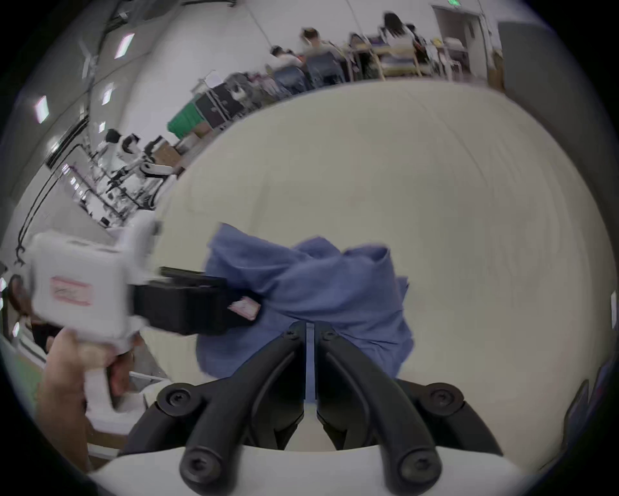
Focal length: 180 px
<question>what is the distance from camera to the spot at (x=173, y=173) minus the distance to the spot at (x=458, y=232)
(A) 177.1 centimeters
(B) 115.4 centimeters</question>
<answer>(A) 177.1 centimeters</answer>
<question>Which one is more in the foreground, the spot at (x=204, y=227) or the spot at (x=433, y=215)?
(A) the spot at (x=433, y=215)
(B) the spot at (x=204, y=227)</question>
<answer>(A) the spot at (x=433, y=215)</answer>
<question>Identify the one closer to the camera: the spot at (x=249, y=96) or the spot at (x=411, y=195).
(A) the spot at (x=411, y=195)
(B) the spot at (x=249, y=96)</question>
<answer>(A) the spot at (x=411, y=195)</answer>
<question>From this vantage point, how far off is the spot at (x=325, y=139)?
(A) 19.8 centimeters
(B) 29.3 centimeters
(C) 43.5 centimeters</question>
<answer>(C) 43.5 centimeters</answer>
<question>What is the true 3D distance from the spot at (x=204, y=227) to the spot at (x=249, y=96)?
(A) 65.0 centimeters
(B) 384.3 centimeters
(C) 117.5 centimeters
(D) 212.5 centimeters</question>
<answer>(B) 384.3 centimeters</answer>
<question>how far is the spot at (x=411, y=195) from the spot at (x=325, y=139) in real life
(A) 8.4 centimeters
(B) 16.0 centimeters
(C) 30.1 centimeters</question>
<answer>(C) 30.1 centimeters</answer>
